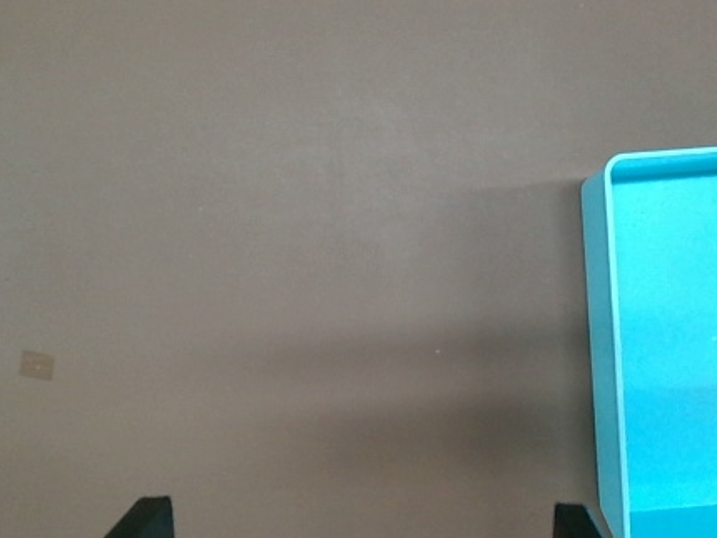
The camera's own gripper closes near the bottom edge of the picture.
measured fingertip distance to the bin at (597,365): 0.412 m.
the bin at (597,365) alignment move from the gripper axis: 0.170 m to the right, 0.052 m down.
